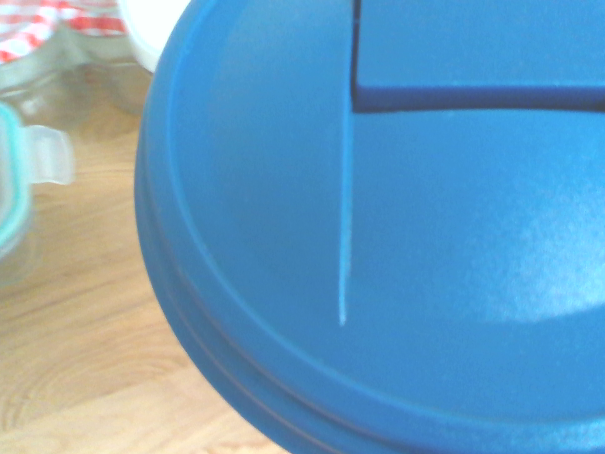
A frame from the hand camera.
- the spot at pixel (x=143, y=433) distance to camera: 36cm
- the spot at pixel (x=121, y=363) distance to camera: 38cm
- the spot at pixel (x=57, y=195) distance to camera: 45cm
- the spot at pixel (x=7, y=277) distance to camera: 41cm
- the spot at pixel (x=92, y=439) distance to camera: 36cm
